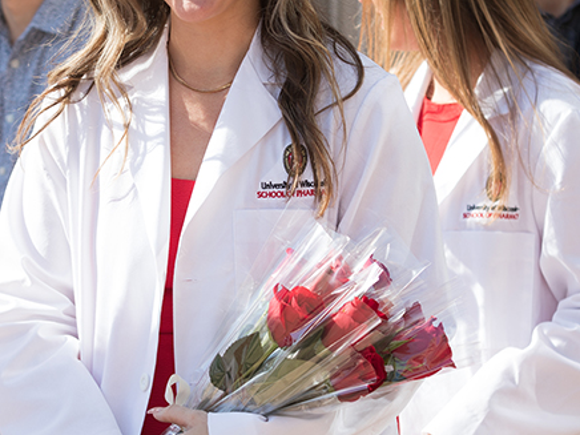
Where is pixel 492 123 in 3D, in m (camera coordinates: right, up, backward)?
(0.42, 0.20, -5.64)

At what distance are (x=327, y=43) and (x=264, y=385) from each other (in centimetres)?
84

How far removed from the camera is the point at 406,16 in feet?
19.3

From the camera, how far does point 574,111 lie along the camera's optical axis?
5.50 m

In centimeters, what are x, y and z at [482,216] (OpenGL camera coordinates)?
(40, 0, -561)

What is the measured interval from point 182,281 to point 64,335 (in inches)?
10.9

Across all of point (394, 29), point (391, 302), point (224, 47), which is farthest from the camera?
point (394, 29)

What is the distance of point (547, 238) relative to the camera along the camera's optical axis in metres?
5.49

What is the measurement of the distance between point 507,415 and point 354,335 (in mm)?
1164

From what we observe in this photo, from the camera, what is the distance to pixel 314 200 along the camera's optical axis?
450 cm

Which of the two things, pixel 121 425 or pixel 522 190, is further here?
pixel 522 190

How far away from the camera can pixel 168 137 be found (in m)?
4.67

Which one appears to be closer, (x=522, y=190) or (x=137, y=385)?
(x=137, y=385)

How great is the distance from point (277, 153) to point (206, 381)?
47 cm

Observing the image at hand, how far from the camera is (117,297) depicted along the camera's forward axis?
178 inches

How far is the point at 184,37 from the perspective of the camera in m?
4.92

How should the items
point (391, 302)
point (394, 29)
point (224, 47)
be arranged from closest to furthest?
point (391, 302)
point (224, 47)
point (394, 29)

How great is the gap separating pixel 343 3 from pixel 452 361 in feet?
19.2

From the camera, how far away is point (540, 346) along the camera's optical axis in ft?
17.3

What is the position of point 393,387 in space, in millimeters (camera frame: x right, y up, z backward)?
(162, -269, -4248)

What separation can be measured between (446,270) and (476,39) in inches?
51.3

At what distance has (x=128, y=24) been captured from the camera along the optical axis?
5.03 metres

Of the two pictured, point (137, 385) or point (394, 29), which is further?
point (394, 29)
